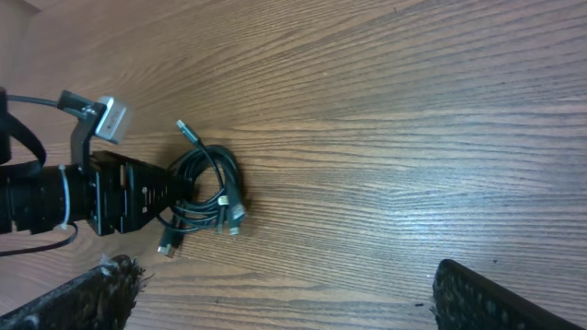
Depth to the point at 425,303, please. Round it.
9 in
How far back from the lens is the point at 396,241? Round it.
10 in
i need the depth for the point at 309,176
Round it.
12 in
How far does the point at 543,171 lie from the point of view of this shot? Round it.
9 in
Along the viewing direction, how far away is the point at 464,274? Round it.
3 in
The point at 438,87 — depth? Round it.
11 in
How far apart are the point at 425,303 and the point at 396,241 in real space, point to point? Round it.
2 in
